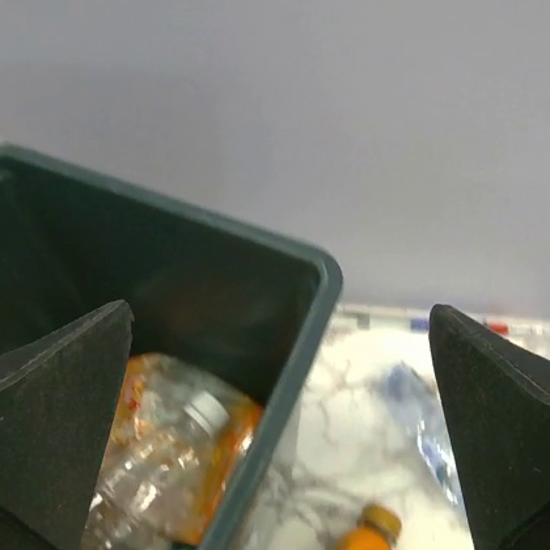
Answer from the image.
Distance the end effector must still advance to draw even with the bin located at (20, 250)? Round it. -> around 17 centimeters
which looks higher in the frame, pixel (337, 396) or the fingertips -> the fingertips
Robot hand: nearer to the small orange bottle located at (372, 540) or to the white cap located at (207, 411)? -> the white cap
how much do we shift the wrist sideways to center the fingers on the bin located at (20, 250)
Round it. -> left by 21 centimeters
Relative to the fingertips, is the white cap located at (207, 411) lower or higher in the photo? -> lower
